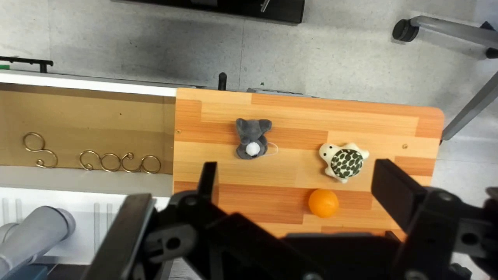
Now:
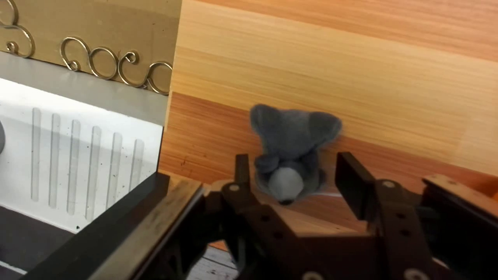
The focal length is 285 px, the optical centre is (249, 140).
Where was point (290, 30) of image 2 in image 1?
[224, 147]
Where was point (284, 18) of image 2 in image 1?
[221, 143]
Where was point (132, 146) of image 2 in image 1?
hidden
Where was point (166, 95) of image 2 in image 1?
[153, 173]
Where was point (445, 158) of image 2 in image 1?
[295, 185]
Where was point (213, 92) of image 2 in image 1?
[195, 177]
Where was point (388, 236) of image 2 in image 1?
on the gripper
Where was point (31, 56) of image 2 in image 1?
[55, 166]
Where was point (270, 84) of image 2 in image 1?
[220, 169]
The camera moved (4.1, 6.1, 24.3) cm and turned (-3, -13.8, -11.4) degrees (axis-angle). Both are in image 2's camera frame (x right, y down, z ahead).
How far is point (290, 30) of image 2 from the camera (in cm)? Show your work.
Same point in image 1: (224, 147)
Lens distortion: small
Without the rotation = (224, 147) rotated by (3, 13.8, 11.4) degrees = (293, 134)
Disparity in y = 134 - 30 = 104 px
Pixels from centre = 134 - 140 = -6 px
Depth = (focal length × move down - pixels from centre × move ahead) / disparity = (285 × 6.1 - (-6) × 24.3) / 104 = (1738.5 - (-145.8)) / 104 = 1884.3 / 104 = 18.1 cm
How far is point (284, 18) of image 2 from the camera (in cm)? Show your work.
Same point in image 1: (221, 143)
Lens distortion: small
Without the rotation = (221, 143) rotated by (3, 13.8, 11.4) degrees = (291, 129)
Disparity in y = 129 - 18 = 111 px
Pixels from centre = 129 - 140 = -11 px
Depth = (focal length × move down - pixels from centre × move ahead) / disparity = (285 × 6.1 - (-11) × 24.3) / 111 = (1738.5 - (-267.3)) / 111 = 2005.8 / 111 = 18.1 cm
